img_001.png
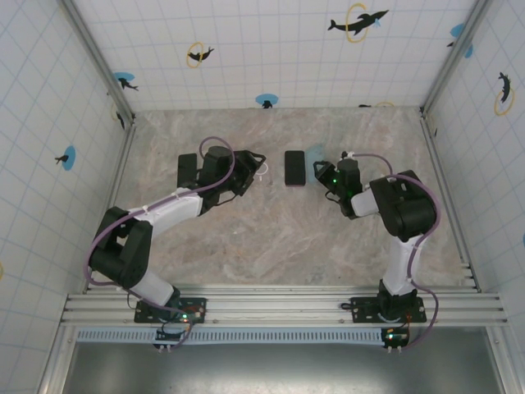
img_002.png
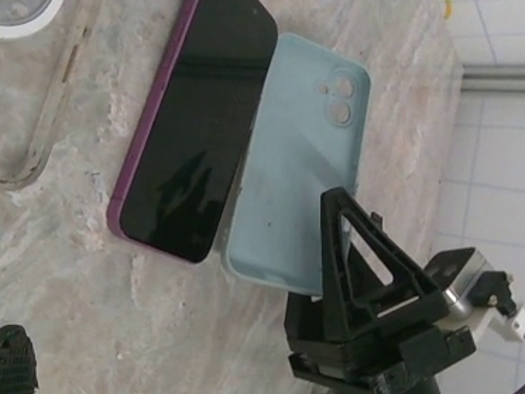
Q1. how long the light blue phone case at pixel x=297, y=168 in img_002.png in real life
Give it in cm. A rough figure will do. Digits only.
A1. 15

